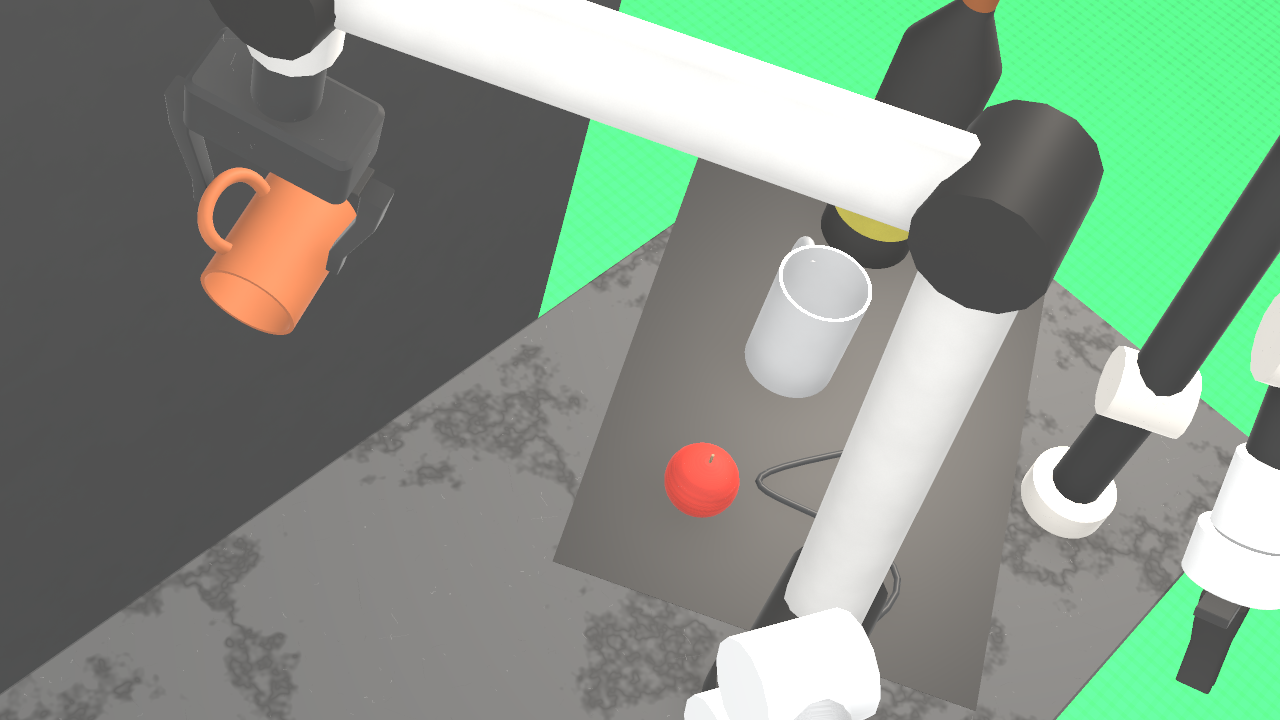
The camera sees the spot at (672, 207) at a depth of 2.83 meters.
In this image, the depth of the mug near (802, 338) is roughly 1.40 meters.
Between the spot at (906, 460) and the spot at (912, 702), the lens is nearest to the spot at (906, 460).
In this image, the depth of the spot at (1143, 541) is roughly 1.46 meters.
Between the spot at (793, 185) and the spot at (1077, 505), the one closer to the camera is the spot at (793, 185).
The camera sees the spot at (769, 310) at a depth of 1.42 meters.
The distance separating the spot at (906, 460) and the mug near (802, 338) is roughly 0.44 meters.
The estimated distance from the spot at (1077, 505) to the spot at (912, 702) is 0.23 meters.
